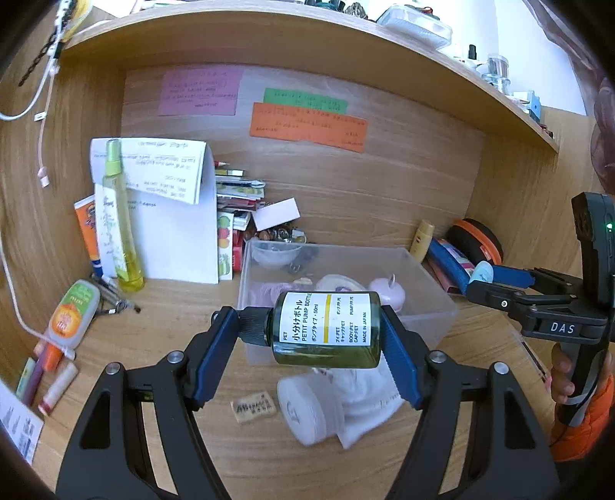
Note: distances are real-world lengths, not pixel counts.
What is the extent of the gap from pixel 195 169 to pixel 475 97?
39.9 cm

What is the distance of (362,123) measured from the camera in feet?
1.251

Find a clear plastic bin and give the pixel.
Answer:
(431, 280)

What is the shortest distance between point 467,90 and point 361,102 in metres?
0.196

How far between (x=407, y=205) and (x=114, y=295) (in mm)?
566

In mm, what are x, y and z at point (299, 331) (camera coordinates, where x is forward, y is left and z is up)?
(101, 3, -37)

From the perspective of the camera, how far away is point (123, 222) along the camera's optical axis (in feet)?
0.801

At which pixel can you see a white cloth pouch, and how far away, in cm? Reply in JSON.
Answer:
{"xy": [346, 404], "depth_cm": 15.6}

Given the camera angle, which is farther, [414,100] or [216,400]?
[414,100]

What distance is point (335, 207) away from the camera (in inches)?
17.89

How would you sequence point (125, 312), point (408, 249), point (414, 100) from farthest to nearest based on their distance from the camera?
point (408, 249) → point (414, 100) → point (125, 312)

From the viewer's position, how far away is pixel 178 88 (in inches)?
11.60

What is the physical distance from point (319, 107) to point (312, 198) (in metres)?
0.172

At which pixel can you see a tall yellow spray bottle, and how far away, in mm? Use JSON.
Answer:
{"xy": [115, 215], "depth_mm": 226}

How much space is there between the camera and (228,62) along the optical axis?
0.280 meters

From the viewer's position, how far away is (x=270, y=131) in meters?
0.368

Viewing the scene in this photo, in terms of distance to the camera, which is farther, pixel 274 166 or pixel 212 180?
pixel 274 166

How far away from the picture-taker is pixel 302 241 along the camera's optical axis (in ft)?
1.292

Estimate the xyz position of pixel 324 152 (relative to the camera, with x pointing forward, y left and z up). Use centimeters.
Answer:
(40.1, -3.0, 17.3)

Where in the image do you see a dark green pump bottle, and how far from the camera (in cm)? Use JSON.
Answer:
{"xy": [326, 330], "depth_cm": 9.9}

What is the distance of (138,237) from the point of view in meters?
0.289
